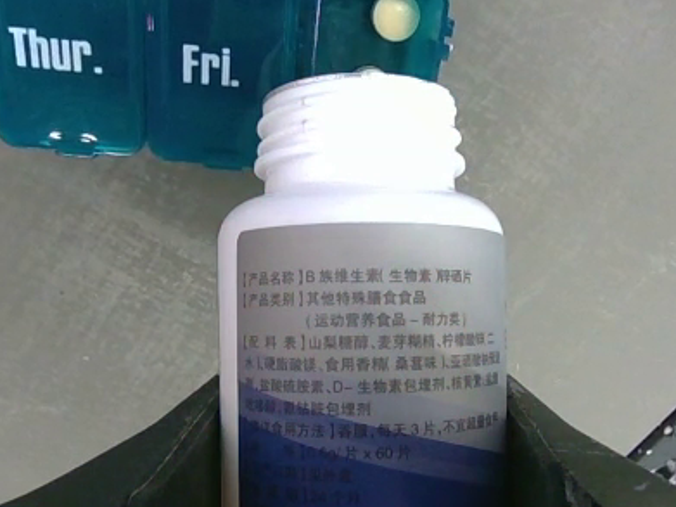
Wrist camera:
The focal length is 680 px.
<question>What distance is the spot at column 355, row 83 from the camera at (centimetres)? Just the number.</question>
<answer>10.7</answer>
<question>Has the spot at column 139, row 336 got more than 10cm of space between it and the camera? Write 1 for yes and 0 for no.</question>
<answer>1</answer>
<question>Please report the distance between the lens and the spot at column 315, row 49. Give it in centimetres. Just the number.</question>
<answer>13.4</answer>
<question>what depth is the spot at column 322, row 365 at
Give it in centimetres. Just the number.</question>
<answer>9.7</answer>
